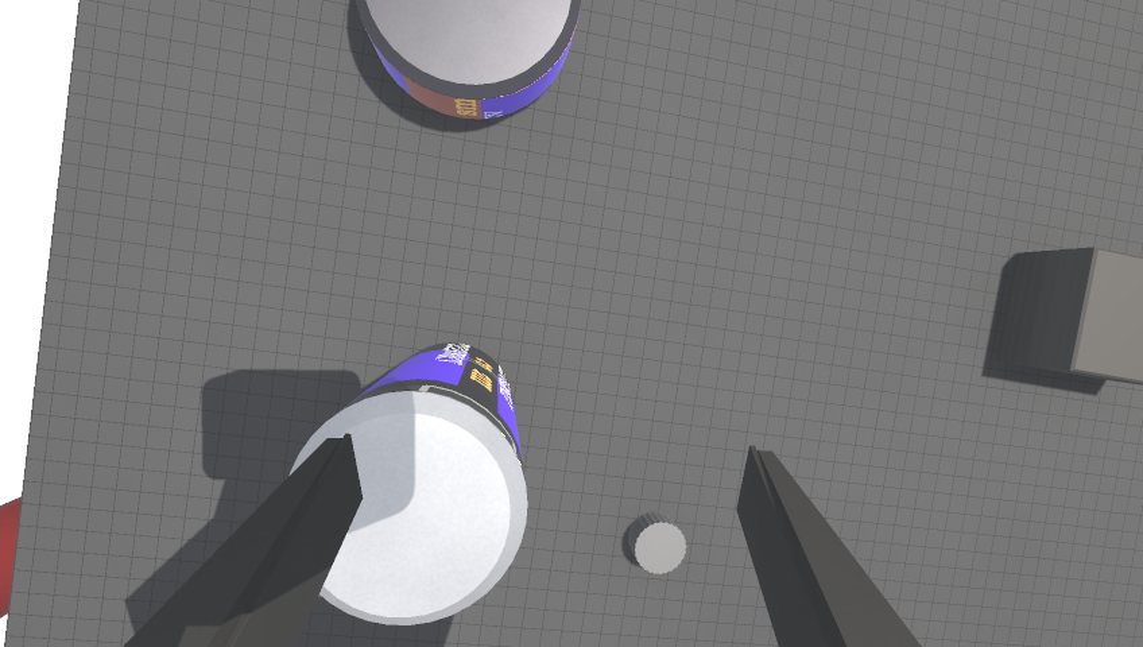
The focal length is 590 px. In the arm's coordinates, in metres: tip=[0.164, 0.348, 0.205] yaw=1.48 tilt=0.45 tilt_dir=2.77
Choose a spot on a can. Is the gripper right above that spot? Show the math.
Can: pixel (429, 488)
Spot straight below the gripper: (517, 365)
Gap right in the picture ≈ -0.024 m
Gap up in the picture ≈ -0.010 m
Picture right, in the arm's axes = (cos(yaw), sin(yaw)) = (cos(1.48), sin(1.48)) = (0.091, 0.996)
Picture up, in the arm's axes = (-sin(yaw), cos(yaw)) = (-0.996, 0.091)
Move = gap right · picture right + gap up · picture up = -0.024 · (0.091, 0.996) + (-0.010) · (-0.996, 0.091) = (0.008, -0.025) m
New position = tip + move = (0.164, 0.348) + (0.008, -0.025) = (0.172, 0.323) m
Distance to move = √(0.008² + (-0.025)²) = 0.026 m
Lined up (within 0.02 m)? 0.026 ≥ 0.02, so no
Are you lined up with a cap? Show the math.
Cap: pixel (657, 542)
Spot straight below the gripper: (517, 365)
Gap right in the picture ≈ 0.063 m
Gap up in the picture ≈ -0.077 m
Picture right, in the arm's axes = (cos(yaw), sin(yaw)) = (cos(1.48), sin(1.48)) = (0.091, 0.996)
Picture up, in the arm's axes = (-sin(yaw), cos(yaw)) = (-0.996, 0.091)
Move = gap right · picture right + gap up · picture up = 0.063 · (0.091, 0.996) + (-0.077) · (-0.996, 0.091) = (0.082, 0.056) m
New position = tip + move = (0.164, 0.348) + (0.082, 0.056) = (0.246, 0.404) m
Distance to move = √(0.082² + 0.056²) = 0.099 m
Lined up (within 0.02 m)? 0.099 ≥ 0.02, so no
